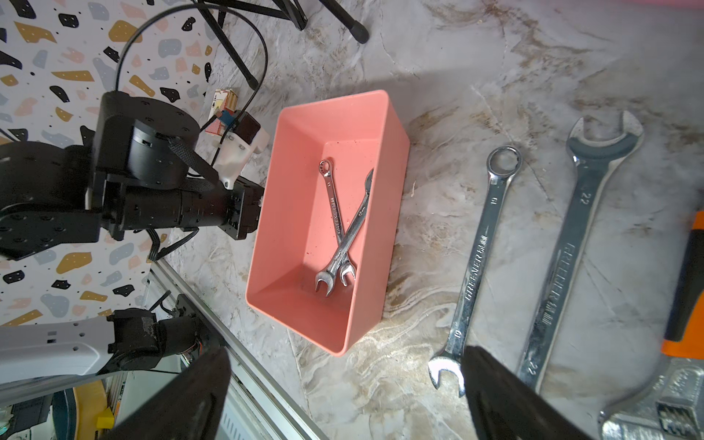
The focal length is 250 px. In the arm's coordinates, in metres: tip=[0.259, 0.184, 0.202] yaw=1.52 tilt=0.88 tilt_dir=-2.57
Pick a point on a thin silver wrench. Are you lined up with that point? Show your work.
Thin silver wrench: pixel (326, 167)
Spot straight below the gripper: (456, 309)
Offset right in the image ≈ -0.160 m
Offset up in the image ≈ 0.173 m
Image right, in the arm's axes = (cos(yaw), sin(yaw)) = (cos(1.52), sin(1.52)) = (0.051, 0.999)
Image up, in the arm's axes = (-sin(yaw), cos(yaw)) = (-0.999, 0.051)
Move = offset right × image right + offset up × image up = -0.160 × (0.051, 0.999) + 0.173 × (-0.999, 0.051) = (-0.181, -0.151) m
New position = tip + move = (0.259, 0.184) + (-0.181, -0.151) = (0.078, 0.033) m
Distance to move = √((-0.181)² + (-0.151)²) = 0.236 m
Lined up (within 0.02 m)? 0.236 ≥ 0.02, so no
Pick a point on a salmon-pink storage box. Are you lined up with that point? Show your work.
Salmon-pink storage box: pixel (348, 130)
Spot straight below the gripper: (456, 309)
Offset right in the image ≈ -0.107 m
Offset up in the image ≈ 0.200 m
Image right, in the arm's axes = (cos(yaw), sin(yaw)) = (cos(1.52), sin(1.52)) = (0.051, 0.999)
Image up, in the arm's axes = (-sin(yaw), cos(yaw)) = (-0.999, 0.051)
Move = offset right × image right + offset up × image up = -0.107 × (0.051, 0.999) + 0.200 × (-0.999, 0.051) = (-0.205, -0.097) m
New position = tip + move = (0.259, 0.184) + (-0.205, -0.097) = (0.054, 0.087) m
Distance to move = √((-0.205)² + (-0.097)²) = 0.227 m
Lined up (within 0.02 m)? 0.227 ≥ 0.02, so no
